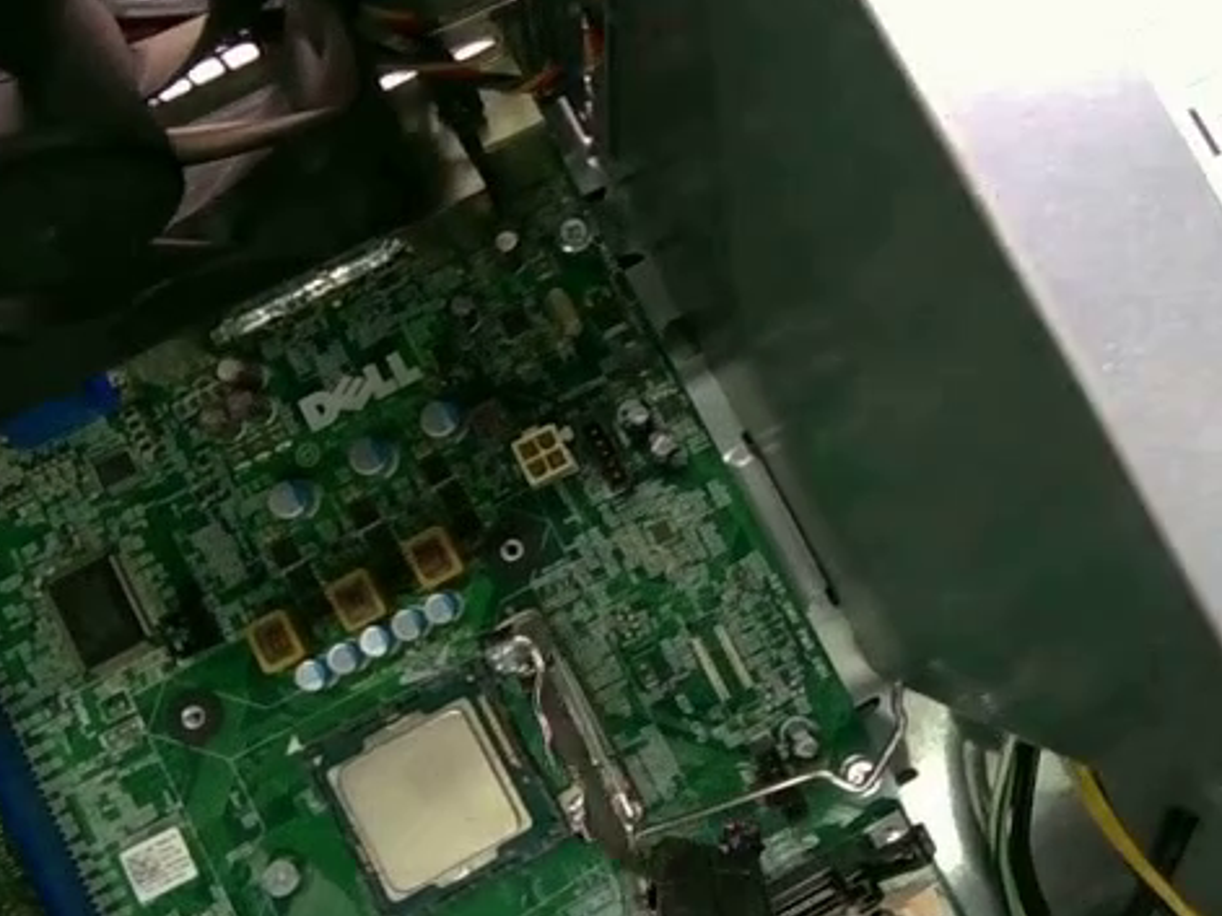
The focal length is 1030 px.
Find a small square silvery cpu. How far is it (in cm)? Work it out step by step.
Position in the image: (429, 803)
Endpoints: (393, 725), (466, 877)
Size in the image = √((466 - 393)² + (877 - 725)²) = 169 px
Actual size ≈ 3.5 cm
Depth = focal length · actual size / size in the image = 1030 · 3.5 / 169 = 21.3 cm
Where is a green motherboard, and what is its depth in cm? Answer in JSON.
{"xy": [206, 603], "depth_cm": 21.8}
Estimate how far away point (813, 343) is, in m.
0.153
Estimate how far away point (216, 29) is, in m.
0.118
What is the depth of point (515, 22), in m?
0.199
